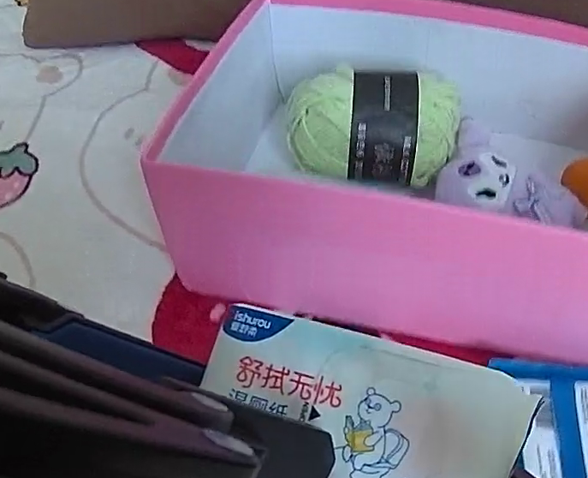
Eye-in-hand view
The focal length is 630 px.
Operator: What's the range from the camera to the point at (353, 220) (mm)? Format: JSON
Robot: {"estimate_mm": 304}
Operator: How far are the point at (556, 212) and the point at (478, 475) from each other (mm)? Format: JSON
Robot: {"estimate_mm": 294}
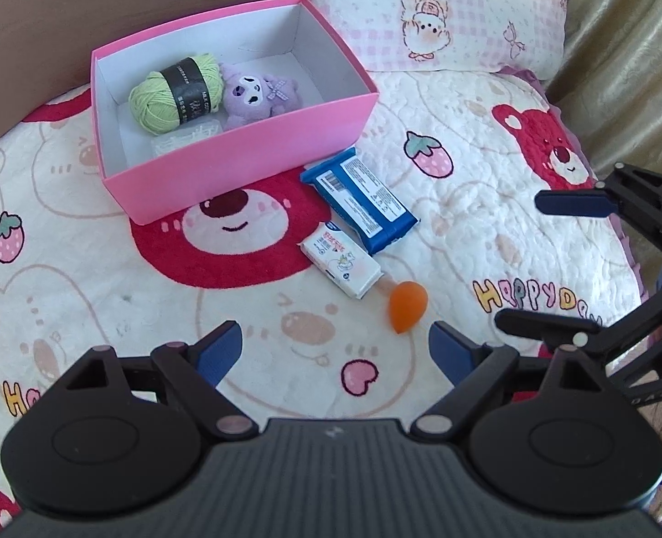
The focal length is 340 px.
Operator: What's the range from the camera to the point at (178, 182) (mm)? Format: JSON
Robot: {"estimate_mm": 297}
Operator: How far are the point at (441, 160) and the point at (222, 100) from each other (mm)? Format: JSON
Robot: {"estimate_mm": 297}
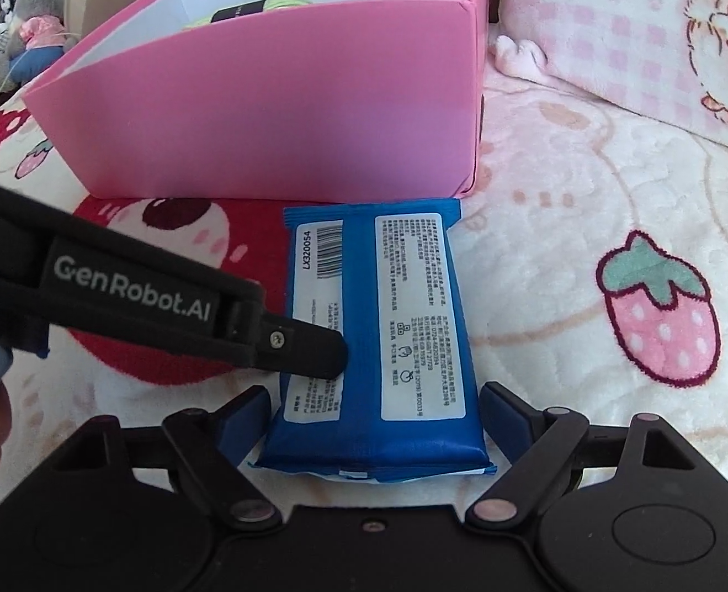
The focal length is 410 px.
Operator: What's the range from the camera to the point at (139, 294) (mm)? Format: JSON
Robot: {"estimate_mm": 68}
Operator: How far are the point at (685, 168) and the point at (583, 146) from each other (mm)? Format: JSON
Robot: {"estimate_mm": 72}
